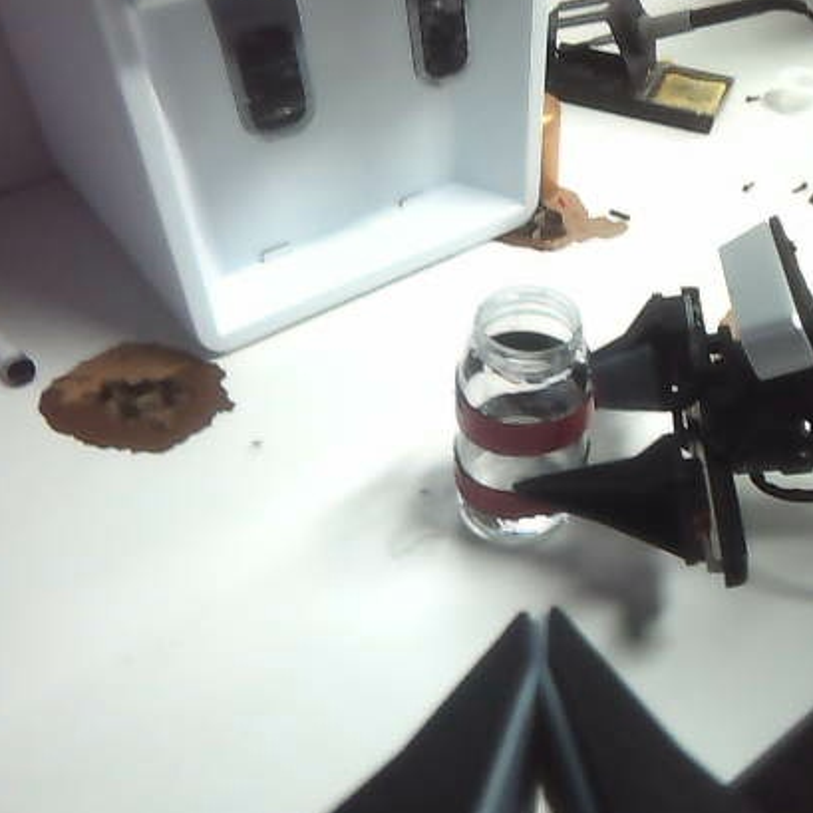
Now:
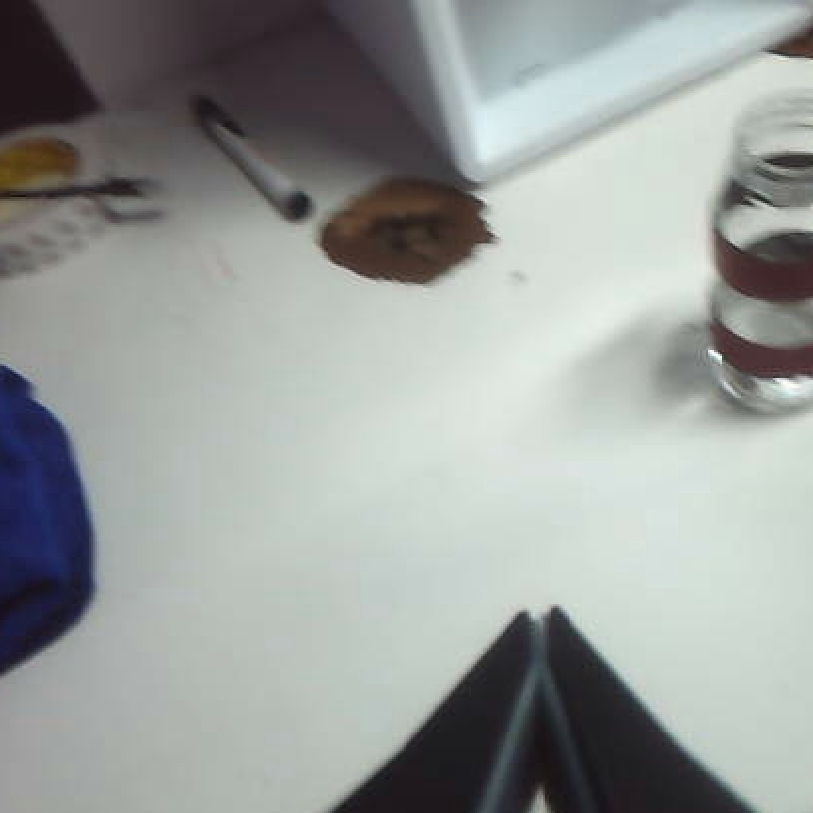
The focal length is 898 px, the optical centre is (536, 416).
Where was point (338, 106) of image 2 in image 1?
[71, 270]
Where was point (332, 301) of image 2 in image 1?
[56, 470]
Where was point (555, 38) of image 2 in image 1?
[298, 219]
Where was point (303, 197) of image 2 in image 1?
[25, 362]
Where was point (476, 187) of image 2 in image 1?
[215, 356]
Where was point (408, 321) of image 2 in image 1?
[141, 489]
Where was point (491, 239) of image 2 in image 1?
[230, 407]
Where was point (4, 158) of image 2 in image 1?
out of view
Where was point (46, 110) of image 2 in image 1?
out of view
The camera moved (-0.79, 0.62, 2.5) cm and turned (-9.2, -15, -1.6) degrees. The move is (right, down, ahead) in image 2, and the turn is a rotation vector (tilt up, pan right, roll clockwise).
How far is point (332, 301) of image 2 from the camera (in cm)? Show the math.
Same point in image 1: (56, 470)
Lens distortion: small
Without the rotation = (56, 470) rotated by (9.2, 15, 1.6) degrees = (326, 317)
Disparity in y = 317 - 301 = 16 px
Pixels from centre = 317 - 416 = -99 px
Depth = (focal length · move down - pixels from centre · move ahead) / disparity = (898 · 0.62 - (-99) · 2.5) / 16 = (556.76 - (-247.5)) / 16 = 804.26 / 16 = 50.3 cm
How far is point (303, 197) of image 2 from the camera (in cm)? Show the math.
Same point in image 1: (25, 362)
Lens distortion: small
Without the rotation = (25, 362) rotated by (9.2, 15, 1.6) degrees = (298, 217)
Disparity in y = 217 - 197 = 20 px
Pixels from centre = 217 - 416 = -199 px
Depth = (focal length · move down - pixels from centre · move ahead) / disparity = (898 · 0.62 - (-199) · 2.5) / 20 = (556.76 - (-497.5)) / 20 = 1054.26 / 20 = 52.7 cm
